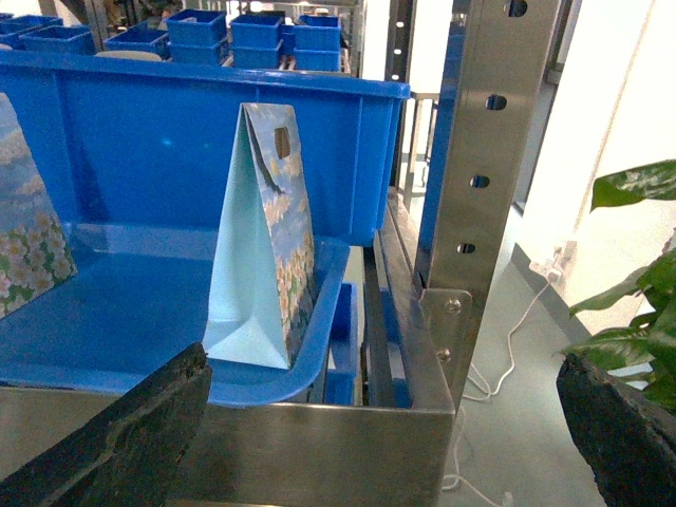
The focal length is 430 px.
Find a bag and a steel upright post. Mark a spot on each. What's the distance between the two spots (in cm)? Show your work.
Bag: pixel (264, 248), depth: about 24.3 cm
Steel upright post: pixel (480, 158), depth: about 26.9 cm
Gap in the image plane: about 14.4 cm
Depth gap = 26.9 - 24.3 = 2.6 cm
Distance = sqrt(gap in the image plane^2 + depth gap^2) = sqrt(14.4^2 + 2.6^2) = 14.6 cm
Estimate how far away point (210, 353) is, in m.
0.259
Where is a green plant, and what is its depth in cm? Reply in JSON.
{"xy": [659, 277], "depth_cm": 83.7}
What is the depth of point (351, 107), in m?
0.407
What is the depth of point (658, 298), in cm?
87.8
